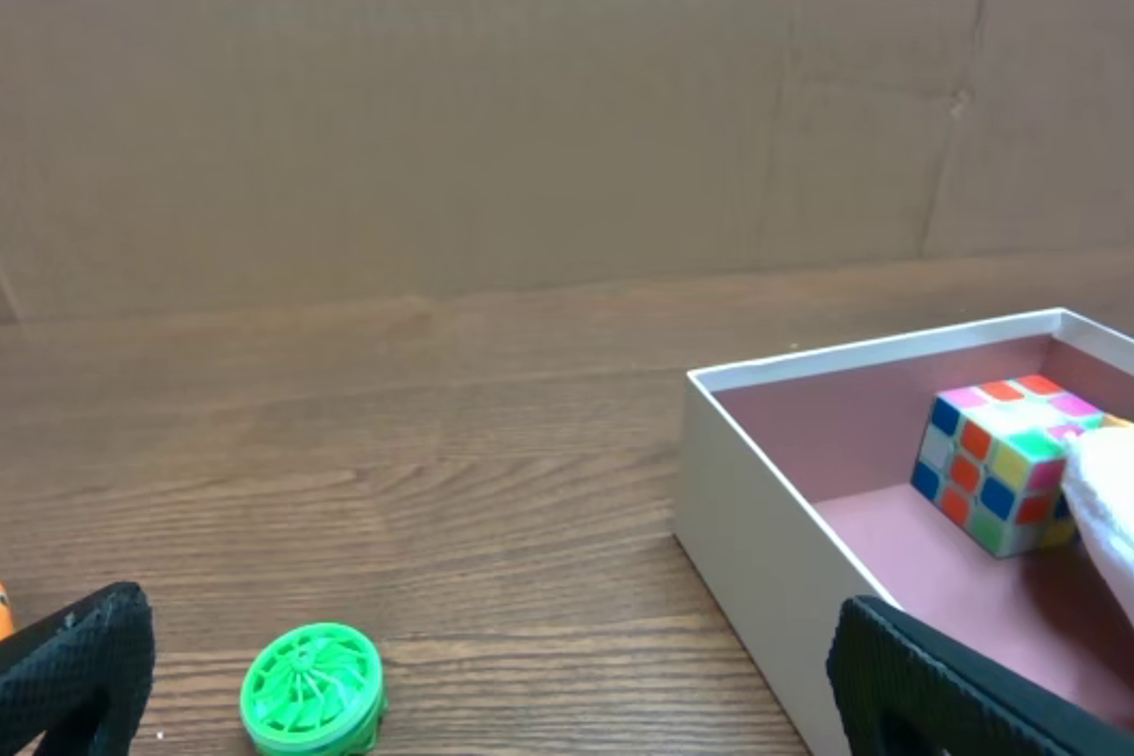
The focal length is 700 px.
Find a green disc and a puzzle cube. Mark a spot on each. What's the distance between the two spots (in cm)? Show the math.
Green disc: pixel (314, 677), depth ≈ 25.0 cm
Puzzle cube: pixel (1001, 424), depth ≈ 30.2 cm
Offset across the image ≈ 29.9 cm
Depth offset = 30.2 - 25.0 = 5.2 cm
Total distance = sqrt(offset across the image^2 + depth offset^2) = sqrt(29.9^2 + 5.2^2) = 30.3 cm
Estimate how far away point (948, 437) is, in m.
0.32
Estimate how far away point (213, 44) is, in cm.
50.0
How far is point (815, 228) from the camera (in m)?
0.59
